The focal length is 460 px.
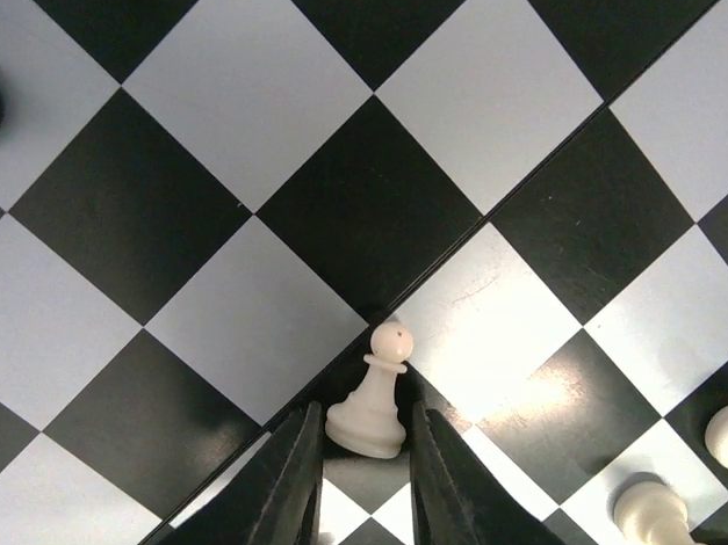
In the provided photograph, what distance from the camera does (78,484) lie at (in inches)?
3.74

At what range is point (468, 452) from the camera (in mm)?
70

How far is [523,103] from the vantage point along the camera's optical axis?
0.086 metres

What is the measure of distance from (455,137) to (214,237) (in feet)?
0.162

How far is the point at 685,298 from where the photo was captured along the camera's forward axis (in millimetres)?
97

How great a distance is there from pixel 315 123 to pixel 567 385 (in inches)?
3.01

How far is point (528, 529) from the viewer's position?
51 millimetres

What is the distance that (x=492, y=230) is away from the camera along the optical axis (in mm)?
90

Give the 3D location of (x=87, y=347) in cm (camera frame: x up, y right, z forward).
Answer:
(-1.5, -5.4, 8.9)

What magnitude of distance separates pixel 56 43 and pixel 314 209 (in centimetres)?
5.2

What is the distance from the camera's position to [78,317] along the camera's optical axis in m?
0.087

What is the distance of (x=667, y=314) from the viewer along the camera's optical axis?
9.8 cm

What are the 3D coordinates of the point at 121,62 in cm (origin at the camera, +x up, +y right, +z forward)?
(3.7, -4.2, 7.9)

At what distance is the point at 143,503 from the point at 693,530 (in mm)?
131

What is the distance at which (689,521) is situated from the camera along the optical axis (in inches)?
4.33

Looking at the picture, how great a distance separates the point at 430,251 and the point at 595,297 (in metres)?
0.037

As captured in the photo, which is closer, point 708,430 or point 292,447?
point 292,447

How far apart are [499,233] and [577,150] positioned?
0.022 m

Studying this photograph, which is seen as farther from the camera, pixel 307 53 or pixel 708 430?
pixel 708 430

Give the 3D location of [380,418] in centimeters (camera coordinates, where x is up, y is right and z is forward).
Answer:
(-2.8, 0.3, 8.9)
